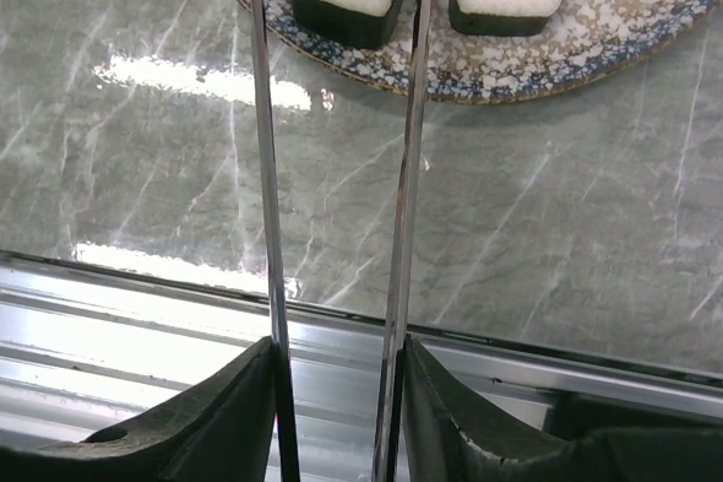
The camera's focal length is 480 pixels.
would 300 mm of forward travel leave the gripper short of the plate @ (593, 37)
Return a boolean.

False

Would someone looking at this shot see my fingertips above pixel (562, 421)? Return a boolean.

True

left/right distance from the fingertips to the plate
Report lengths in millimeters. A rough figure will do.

right by 101

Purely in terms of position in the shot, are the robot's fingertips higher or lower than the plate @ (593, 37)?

Lower

